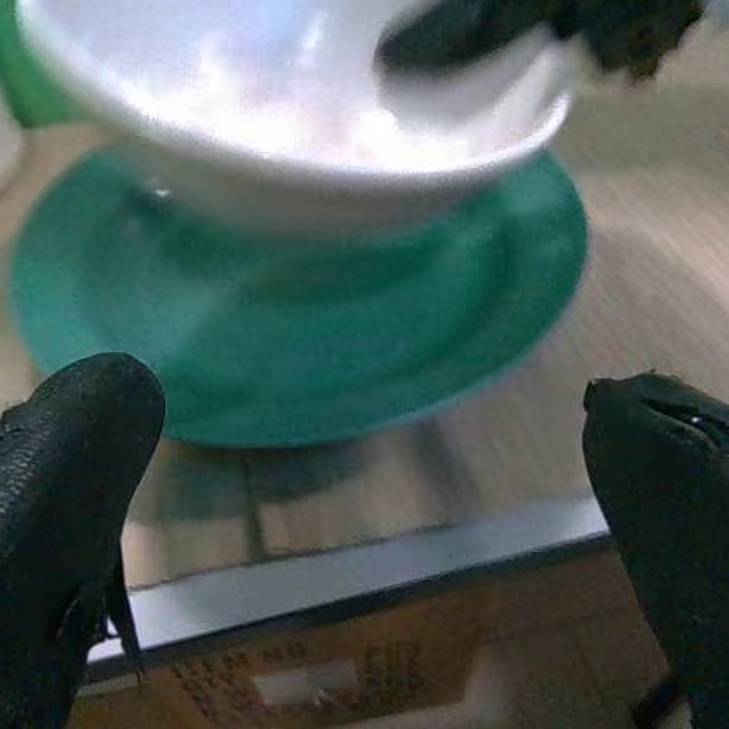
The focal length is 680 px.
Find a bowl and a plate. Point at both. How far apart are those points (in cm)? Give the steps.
Bowl: pixel (220, 50), depth ~ 25.5 cm
Plate: pixel (280, 344), depth ~ 24.1 cm
Gap in the image plane ~ 11.4 cm
Depth gap = 25.5 - 24.1 = 1.4 cm
Total distance = sqrt(gap in the image plane**2 + depth gap**2) = sqrt(11.4**2 + 1.4**2) = 11.5 cm
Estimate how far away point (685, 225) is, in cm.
28.1
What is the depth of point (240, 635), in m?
0.19
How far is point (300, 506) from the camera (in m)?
0.21
